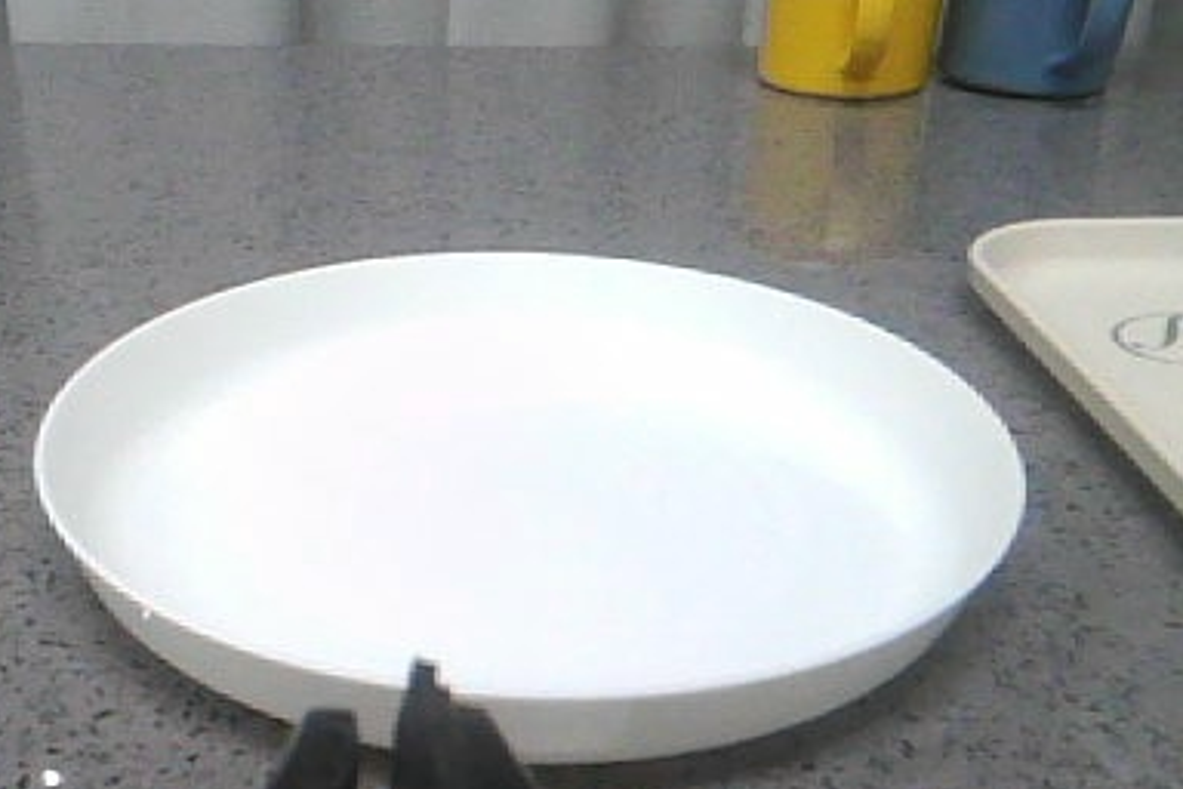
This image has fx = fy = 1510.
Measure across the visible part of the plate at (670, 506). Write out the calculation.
True size ~ 16.9 cm
Edge pixels: (44, 506), (1021, 506)
Size in pixels = 1021 - 44 = 977 px
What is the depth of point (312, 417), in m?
0.341
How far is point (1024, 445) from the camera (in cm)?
33.3
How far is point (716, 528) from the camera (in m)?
0.297
